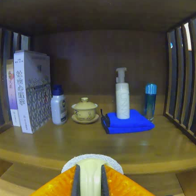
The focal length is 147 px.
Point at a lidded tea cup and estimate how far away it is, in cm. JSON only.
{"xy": [85, 110], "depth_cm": 43.1}
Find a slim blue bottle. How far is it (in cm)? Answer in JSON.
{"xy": [150, 100], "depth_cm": 42.4}
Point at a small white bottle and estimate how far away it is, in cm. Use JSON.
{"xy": [58, 106], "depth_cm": 42.5}
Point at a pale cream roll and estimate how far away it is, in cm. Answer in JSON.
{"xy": [91, 193], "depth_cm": 9.7}
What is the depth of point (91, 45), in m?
0.49
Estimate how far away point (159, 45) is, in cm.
45.7
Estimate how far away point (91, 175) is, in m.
0.12
